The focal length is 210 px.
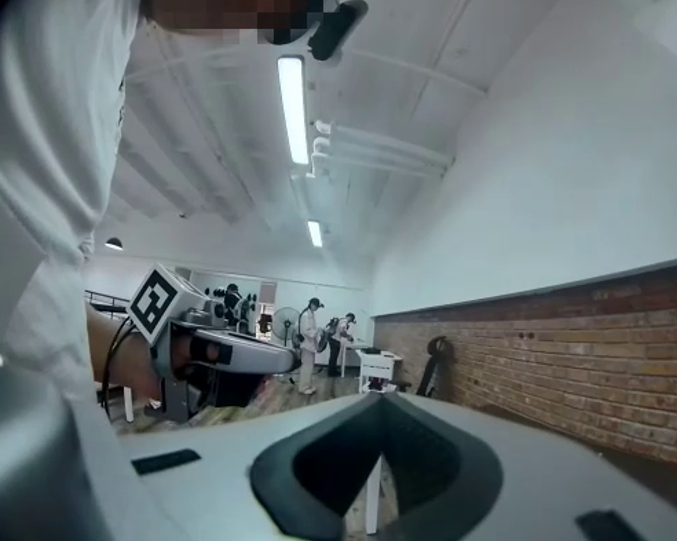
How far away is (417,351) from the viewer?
2.244 m

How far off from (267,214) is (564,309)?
5.236 m

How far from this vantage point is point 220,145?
111.52 inches

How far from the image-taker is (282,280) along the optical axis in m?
5.343

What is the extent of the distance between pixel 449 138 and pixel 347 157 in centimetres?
108.8

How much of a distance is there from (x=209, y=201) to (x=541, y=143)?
5.609 meters

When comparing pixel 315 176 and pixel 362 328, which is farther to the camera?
pixel 362 328

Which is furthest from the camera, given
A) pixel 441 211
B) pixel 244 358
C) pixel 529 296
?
pixel 441 211

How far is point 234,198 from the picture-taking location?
4.540m

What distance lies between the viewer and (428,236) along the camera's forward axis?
2.134 metres

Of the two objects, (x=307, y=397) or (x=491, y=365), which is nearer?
(x=491, y=365)

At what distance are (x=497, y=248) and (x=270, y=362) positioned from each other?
131.6 cm

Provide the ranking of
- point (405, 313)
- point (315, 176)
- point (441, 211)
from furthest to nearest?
point (405, 313) > point (315, 176) > point (441, 211)

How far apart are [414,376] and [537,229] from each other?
208.8 cm

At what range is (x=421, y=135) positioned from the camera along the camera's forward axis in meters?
1.923

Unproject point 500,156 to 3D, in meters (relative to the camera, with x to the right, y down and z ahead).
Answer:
(1.021, -0.802, 1.047)

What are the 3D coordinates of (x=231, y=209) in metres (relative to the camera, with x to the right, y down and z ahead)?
(-2.702, -1.536, 5.121)

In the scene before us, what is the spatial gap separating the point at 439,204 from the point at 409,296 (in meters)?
1.157

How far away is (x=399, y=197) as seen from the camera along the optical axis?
303.8 cm

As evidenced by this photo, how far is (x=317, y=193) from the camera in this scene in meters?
2.804

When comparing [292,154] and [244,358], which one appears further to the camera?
[292,154]

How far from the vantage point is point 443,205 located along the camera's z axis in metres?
1.838

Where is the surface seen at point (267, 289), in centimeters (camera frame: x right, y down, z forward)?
(-186.1, 47.9, 545.1)
